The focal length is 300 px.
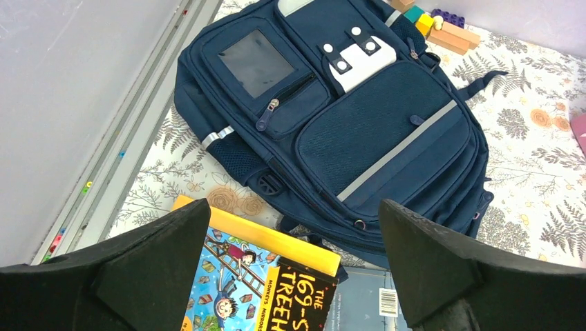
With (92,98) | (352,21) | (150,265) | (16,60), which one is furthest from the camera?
(352,21)

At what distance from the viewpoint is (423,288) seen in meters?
0.095

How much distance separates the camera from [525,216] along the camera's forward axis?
44.5 cm

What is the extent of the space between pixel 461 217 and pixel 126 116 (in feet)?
1.586

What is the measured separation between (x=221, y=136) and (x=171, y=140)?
86mm

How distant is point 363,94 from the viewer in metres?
0.411

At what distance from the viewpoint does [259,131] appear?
1.249 feet

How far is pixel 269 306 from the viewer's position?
0.307 metres

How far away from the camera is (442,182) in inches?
15.01

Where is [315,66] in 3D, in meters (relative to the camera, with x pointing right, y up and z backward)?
(0.030, 0.148, -0.428)

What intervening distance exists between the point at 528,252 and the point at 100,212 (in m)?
0.593

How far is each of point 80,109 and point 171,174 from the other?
144 mm

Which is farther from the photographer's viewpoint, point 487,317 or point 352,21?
point 352,21

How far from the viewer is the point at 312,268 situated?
32.3cm

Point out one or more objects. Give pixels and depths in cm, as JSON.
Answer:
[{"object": "yellow picture book", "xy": [262, 275], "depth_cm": 32.0}]

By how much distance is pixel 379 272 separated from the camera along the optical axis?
372mm

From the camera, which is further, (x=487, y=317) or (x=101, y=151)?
(x=101, y=151)

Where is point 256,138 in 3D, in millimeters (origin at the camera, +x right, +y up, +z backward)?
(-49, 38, -378)
